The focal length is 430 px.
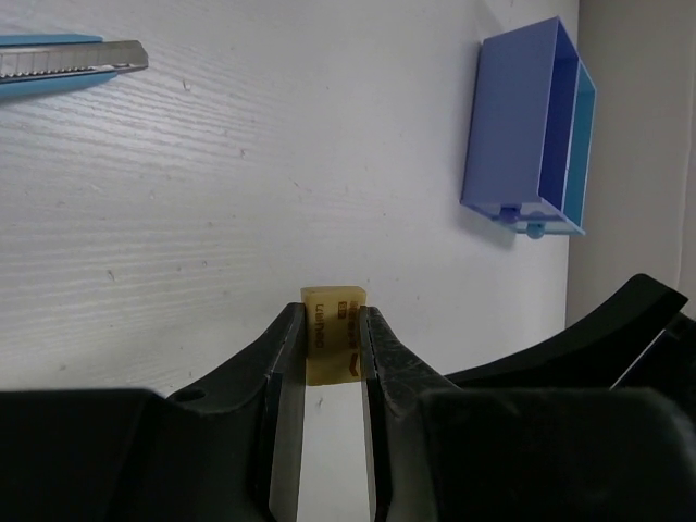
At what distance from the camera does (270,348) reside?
0.333 ft

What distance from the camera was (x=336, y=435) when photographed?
293 millimetres

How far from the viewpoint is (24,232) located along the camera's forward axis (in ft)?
0.513

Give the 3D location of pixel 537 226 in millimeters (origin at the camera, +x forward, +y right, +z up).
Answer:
(452, 199, 43)

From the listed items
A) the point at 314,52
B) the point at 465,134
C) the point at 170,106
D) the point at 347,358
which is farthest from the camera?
the point at 465,134

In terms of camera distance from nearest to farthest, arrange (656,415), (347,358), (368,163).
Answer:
(656,415) → (347,358) → (368,163)

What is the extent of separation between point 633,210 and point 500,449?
0.793 metres

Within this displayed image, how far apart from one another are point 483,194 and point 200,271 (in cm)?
27.4

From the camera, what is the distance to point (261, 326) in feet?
0.788

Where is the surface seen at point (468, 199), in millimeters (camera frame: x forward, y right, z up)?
(400, 110, 63)

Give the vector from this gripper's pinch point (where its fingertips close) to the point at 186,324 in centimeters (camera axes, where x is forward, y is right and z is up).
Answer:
(5.7, -7.4, -1.2)

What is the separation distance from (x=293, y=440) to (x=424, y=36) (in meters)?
0.335

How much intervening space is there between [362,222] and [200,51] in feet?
0.476

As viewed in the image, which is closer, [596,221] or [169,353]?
[169,353]

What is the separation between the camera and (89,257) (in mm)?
173

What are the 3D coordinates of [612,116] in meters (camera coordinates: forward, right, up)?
(0.688, 0.428, 0.245)

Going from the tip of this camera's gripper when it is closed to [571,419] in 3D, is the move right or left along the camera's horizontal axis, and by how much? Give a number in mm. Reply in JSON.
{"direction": "right", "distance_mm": 23}

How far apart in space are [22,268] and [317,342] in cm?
11.4

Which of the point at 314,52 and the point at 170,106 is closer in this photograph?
the point at 170,106

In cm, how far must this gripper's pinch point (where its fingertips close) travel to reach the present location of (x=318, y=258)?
12.3

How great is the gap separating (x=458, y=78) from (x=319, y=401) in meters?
0.306

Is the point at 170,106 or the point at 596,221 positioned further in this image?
the point at 596,221

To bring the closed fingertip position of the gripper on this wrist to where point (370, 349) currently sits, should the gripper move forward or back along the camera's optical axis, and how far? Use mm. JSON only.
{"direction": "back", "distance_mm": 48}

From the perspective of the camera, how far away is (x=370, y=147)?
0.988 ft

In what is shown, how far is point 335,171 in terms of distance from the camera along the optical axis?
27.6 cm

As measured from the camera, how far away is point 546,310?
619 millimetres

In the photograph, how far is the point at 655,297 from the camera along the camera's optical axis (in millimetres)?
161
